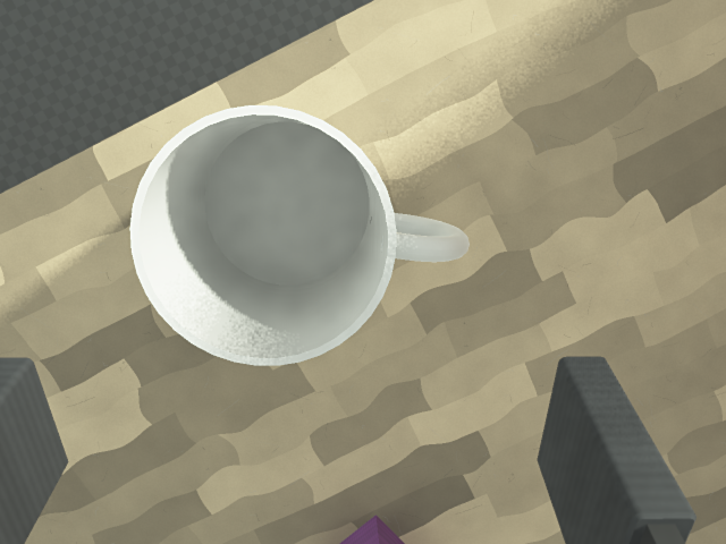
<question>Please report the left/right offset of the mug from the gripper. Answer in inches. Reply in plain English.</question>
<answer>Laterally, the mug lies away from the gripper tips by 1.4 in to the left.</answer>
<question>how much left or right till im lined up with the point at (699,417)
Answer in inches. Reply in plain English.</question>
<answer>The left/right displacement of the point at (699,417) relative to the tool tip is 8.4 in to the right.</answer>
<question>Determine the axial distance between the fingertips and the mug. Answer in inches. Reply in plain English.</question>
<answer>The mug lies ahead of the gripper tips, along the gripper axis, by 7.9 in.</answer>
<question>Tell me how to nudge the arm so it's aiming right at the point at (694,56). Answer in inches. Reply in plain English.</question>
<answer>You point straight at the point at (694,56) after moving 7.3 in to the right and 0.7 in up.</answer>
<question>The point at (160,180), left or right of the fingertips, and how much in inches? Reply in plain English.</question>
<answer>The side-to-side move that centers the gripper on the point at (160,180) is 2.4 in to the left.</answer>
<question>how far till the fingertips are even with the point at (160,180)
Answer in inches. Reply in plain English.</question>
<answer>For the fingertips to be even with the point at (160,180), the arm must advance 4.7 in.</answer>
